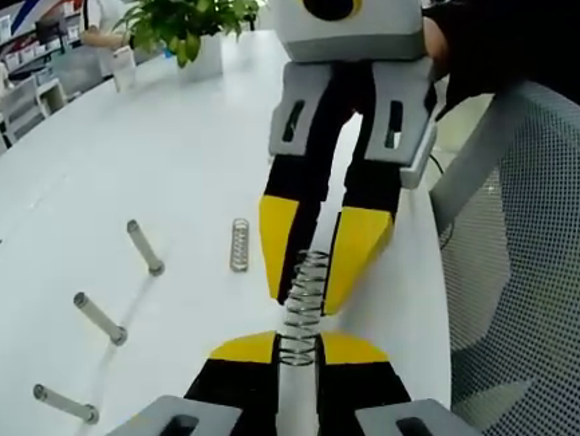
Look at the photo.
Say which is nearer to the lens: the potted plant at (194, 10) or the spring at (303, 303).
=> spring
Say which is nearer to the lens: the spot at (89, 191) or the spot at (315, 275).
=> spot at (315, 275)
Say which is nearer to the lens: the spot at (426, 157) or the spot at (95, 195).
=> spot at (426, 157)
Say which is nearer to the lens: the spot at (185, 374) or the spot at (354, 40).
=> spot at (354, 40)
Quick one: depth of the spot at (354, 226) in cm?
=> 11.3
